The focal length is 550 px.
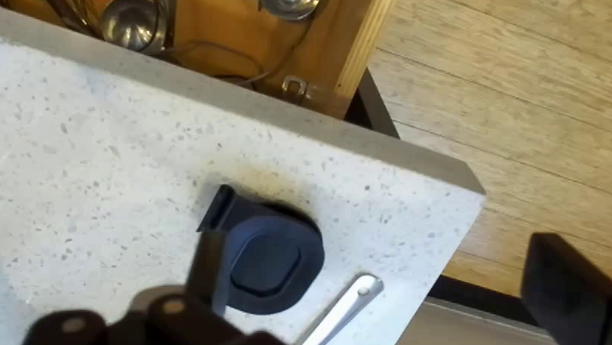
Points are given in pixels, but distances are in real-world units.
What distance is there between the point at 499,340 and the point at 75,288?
1435 millimetres

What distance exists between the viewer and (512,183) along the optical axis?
1.35m

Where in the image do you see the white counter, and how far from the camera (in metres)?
[86, 129], 0.247 metres

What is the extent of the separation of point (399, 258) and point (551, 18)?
1046 millimetres

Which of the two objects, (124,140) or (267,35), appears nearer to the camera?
(124,140)

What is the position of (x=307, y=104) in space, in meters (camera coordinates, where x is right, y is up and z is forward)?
(0.000, 0.046, 0.382)

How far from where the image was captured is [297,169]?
0.866ft

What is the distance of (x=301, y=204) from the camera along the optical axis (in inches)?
10.78

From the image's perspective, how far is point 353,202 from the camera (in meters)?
0.28

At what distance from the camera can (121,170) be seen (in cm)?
25.9

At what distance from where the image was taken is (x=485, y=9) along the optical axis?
3.781 ft

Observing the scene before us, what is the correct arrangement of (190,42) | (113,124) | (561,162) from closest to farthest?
(113,124), (190,42), (561,162)

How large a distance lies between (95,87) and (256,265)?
114mm

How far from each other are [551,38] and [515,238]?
20.11 inches

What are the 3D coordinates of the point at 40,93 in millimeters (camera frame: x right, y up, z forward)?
(-117, 35, 238)

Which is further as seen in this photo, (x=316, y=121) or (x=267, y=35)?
(x=267, y=35)

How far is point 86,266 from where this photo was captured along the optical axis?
0.934 ft

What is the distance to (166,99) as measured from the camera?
0.24 m
